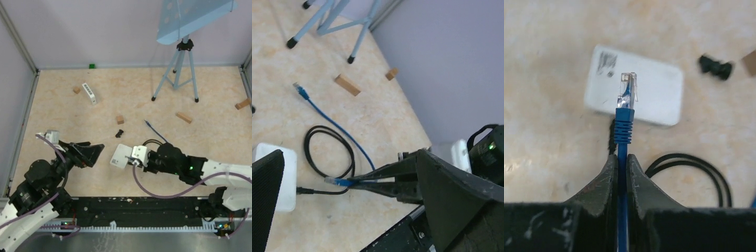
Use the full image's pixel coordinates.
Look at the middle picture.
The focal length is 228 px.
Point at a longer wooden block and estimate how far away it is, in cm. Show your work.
Location: (348, 84)
Edge pixels: (337, 77), (359, 93)
Apparent size = √((359 - 337)² + (93 - 77)²) = 27 px
Actual size ≈ 7.6 cm
Depth = focal length × actual size / apparent size = 228 × 7.6 / 27 = 64.2 cm
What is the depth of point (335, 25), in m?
0.780
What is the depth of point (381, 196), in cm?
51.6
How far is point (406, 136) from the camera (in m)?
0.729
